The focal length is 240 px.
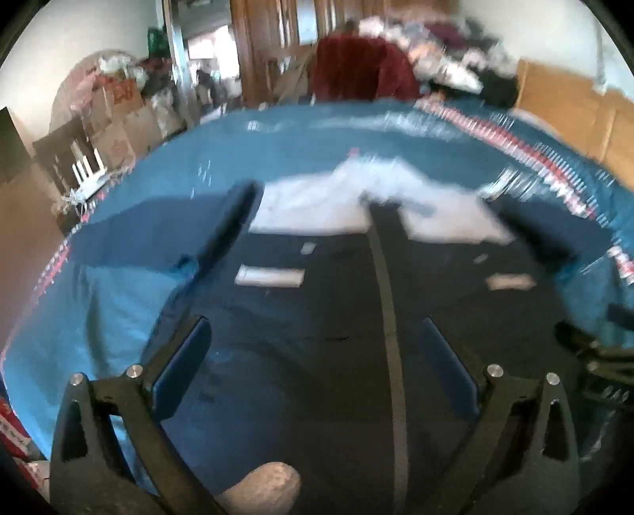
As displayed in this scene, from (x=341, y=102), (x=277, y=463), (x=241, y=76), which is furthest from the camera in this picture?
(x=241, y=76)

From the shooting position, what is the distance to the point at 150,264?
0.851ft

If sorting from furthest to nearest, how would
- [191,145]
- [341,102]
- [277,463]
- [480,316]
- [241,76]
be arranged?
1. [241,76]
2. [341,102]
3. [191,145]
4. [480,316]
5. [277,463]

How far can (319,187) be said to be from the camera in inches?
15.31

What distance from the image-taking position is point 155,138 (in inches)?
50.08

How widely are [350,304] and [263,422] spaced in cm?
12.8

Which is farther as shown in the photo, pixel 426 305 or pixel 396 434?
pixel 426 305

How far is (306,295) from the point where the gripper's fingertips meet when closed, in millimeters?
101

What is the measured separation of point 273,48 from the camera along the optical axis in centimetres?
132.6

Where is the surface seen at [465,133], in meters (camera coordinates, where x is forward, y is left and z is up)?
(0.630, -0.511, 0.410)

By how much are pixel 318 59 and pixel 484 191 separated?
4.299ft

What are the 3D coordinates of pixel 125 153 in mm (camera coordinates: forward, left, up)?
(1019, 1080, 594)

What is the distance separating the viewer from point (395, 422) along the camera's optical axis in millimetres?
141

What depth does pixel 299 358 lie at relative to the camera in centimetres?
18.5

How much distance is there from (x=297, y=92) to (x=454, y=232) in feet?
4.752

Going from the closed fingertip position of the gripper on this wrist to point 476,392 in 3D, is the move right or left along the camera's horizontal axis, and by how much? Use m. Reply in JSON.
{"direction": "right", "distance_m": 0.048}

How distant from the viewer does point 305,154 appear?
49.6 cm

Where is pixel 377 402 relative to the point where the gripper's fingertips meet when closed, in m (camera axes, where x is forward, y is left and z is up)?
(0.025, -0.048, -0.074)

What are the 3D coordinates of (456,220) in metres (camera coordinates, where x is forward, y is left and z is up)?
(0.328, -0.220, 0.055)

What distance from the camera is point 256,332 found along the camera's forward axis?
7.93 inches

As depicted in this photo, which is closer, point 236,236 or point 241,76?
point 236,236

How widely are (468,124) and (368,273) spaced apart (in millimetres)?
870

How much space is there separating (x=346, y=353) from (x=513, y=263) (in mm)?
264

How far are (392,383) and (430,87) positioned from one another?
5.456 feet

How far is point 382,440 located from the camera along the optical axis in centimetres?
13.3

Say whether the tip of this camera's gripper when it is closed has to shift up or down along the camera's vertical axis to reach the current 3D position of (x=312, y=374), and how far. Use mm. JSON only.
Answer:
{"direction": "down", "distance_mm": 56}

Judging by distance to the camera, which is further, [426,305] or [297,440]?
[426,305]
